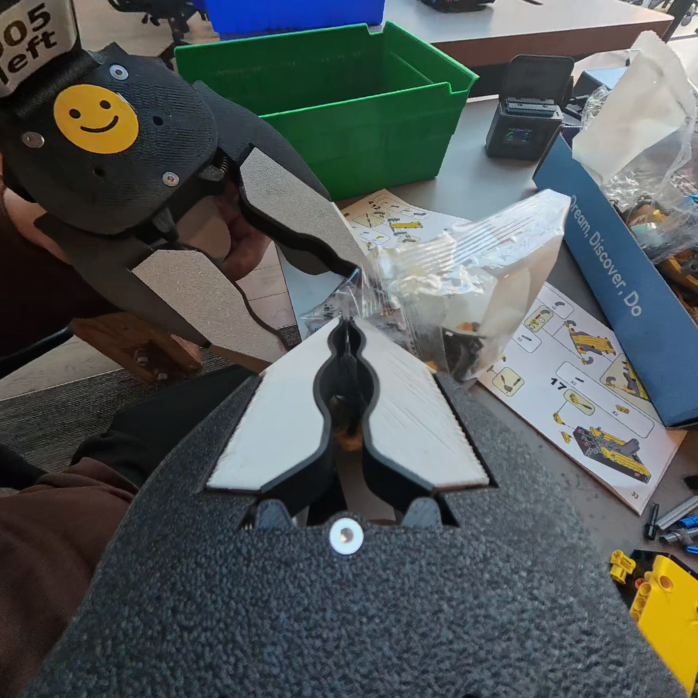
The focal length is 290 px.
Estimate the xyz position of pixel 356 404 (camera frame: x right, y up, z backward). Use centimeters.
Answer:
(0.4, -2.7, -14.4)

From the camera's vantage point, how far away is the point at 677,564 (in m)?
0.156

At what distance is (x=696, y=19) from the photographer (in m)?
2.846

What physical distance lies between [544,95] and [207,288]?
50.8 centimetres

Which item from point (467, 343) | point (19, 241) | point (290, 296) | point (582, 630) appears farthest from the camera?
point (290, 296)

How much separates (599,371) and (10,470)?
26.16 inches

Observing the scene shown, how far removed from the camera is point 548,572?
5.1 centimetres

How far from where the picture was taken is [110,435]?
1.086 ft

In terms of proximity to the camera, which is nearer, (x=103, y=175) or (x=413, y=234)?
(x=103, y=175)

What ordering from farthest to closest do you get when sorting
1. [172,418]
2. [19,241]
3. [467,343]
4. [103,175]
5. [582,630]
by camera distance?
1. [172,418]
2. [19,241]
3. [467,343]
4. [103,175]
5. [582,630]

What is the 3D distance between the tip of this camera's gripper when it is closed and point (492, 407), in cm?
14.6

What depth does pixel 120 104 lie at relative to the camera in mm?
111

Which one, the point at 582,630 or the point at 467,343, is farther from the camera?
the point at 467,343

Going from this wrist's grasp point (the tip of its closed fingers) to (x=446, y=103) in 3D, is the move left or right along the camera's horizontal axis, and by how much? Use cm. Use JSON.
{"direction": "right", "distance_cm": 10.2}

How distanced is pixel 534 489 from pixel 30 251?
0.882 ft

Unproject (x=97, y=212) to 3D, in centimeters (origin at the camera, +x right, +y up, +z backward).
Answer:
(-9.2, 5.0, -10.7)

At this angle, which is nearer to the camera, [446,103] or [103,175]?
[103,175]

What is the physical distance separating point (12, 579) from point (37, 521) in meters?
0.046

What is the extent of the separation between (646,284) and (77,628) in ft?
1.116

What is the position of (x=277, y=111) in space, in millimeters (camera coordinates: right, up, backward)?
(-103, 340, -420)

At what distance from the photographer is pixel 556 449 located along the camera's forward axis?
21.0 cm

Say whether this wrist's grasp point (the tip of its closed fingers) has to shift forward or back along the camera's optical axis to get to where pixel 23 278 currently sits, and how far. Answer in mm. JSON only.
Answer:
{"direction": "forward", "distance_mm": 31}

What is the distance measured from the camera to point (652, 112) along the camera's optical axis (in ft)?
0.671

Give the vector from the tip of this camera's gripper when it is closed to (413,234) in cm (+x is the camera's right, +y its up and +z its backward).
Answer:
(6.7, 10.4, -14.9)

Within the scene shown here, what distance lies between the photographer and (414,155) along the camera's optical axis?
1.130 feet

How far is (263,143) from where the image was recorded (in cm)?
13.2

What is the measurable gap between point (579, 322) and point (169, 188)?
12.28 inches
